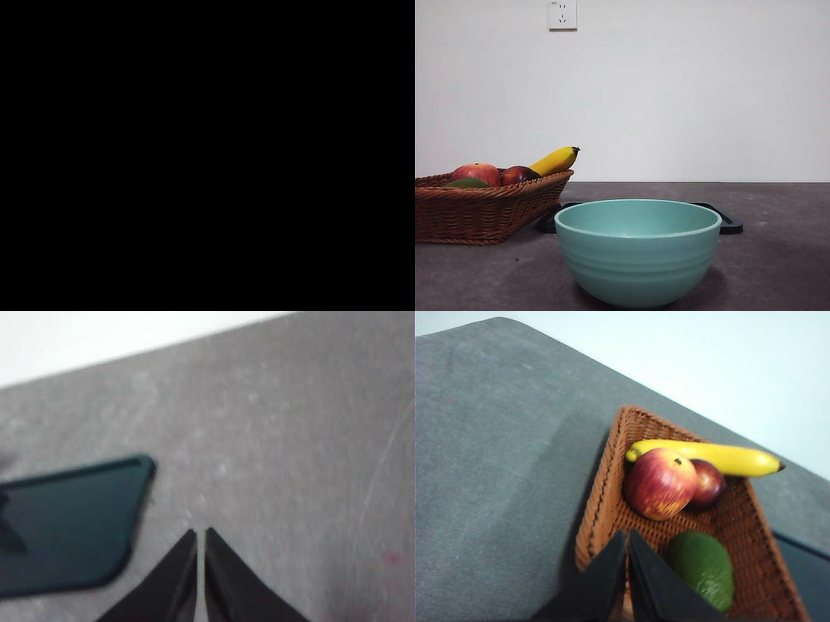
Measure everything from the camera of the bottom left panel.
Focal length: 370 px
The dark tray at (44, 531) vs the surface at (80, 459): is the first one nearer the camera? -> yes
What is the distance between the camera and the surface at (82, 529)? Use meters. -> 0.34
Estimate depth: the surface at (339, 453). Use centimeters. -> 33
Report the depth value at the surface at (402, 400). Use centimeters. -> 36
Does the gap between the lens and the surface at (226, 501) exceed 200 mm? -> yes
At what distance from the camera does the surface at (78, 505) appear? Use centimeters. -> 37
